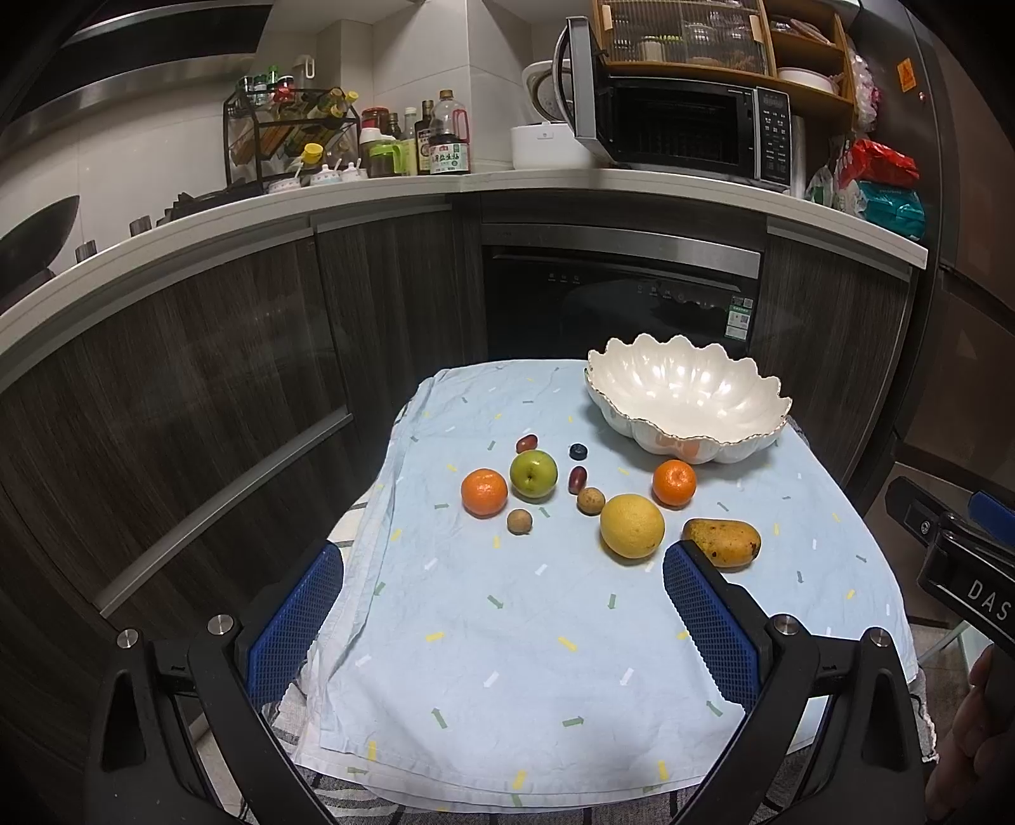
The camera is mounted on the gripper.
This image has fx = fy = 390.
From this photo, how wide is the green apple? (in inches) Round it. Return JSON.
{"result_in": 2}

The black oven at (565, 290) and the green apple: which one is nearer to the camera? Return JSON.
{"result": "green apple"}

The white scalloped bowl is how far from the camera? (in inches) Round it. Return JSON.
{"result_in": 20}

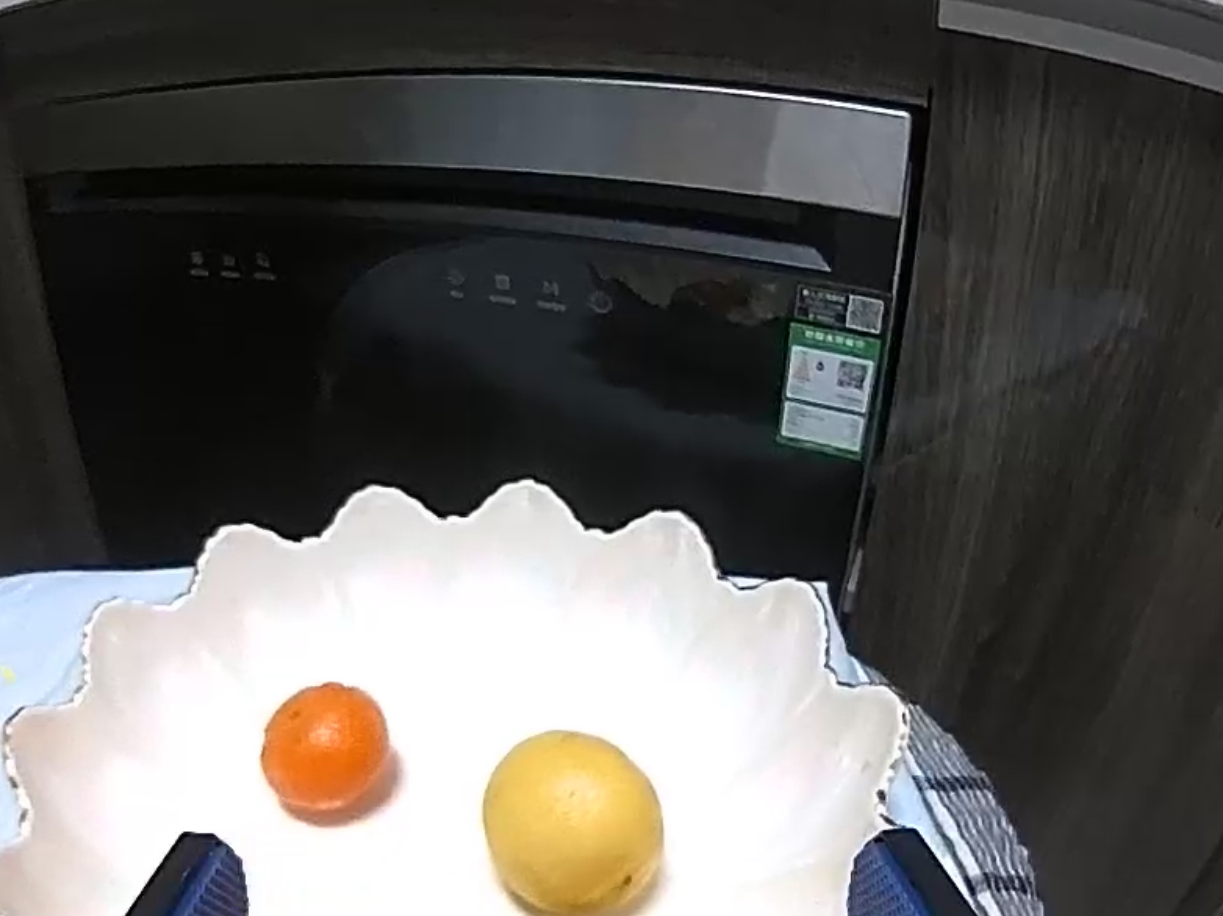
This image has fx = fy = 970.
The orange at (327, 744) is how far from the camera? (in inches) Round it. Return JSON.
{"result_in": 12}

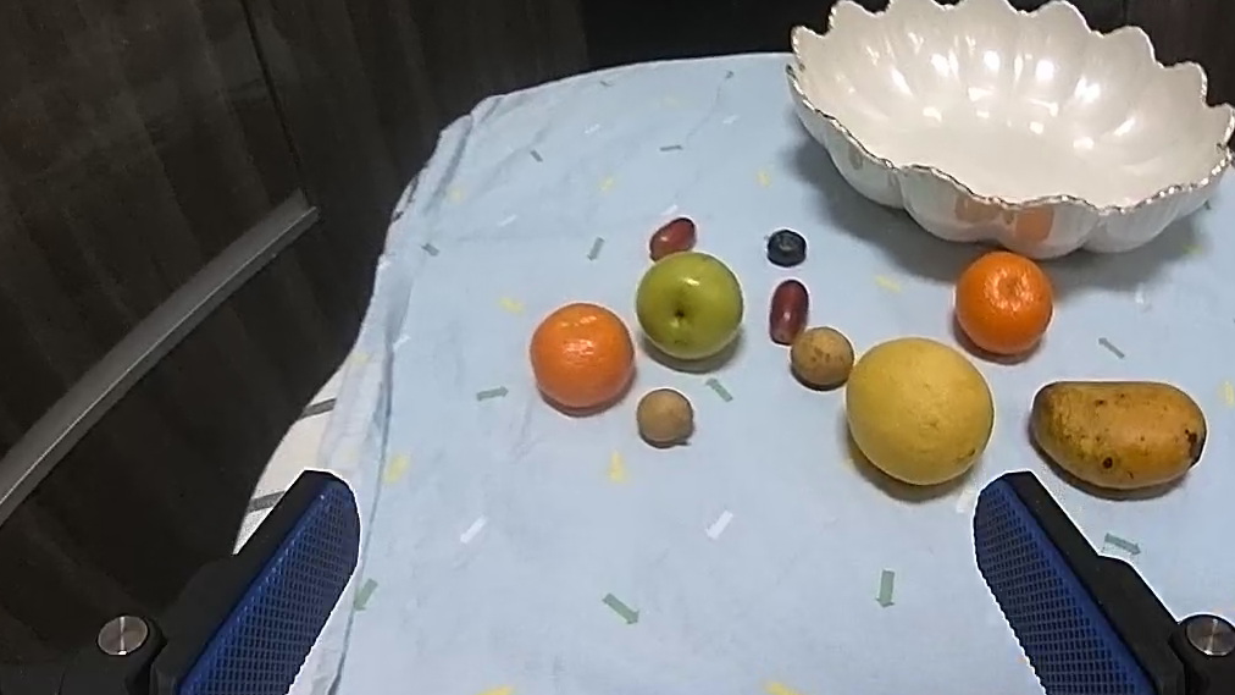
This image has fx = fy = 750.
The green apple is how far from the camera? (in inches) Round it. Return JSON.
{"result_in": 13}

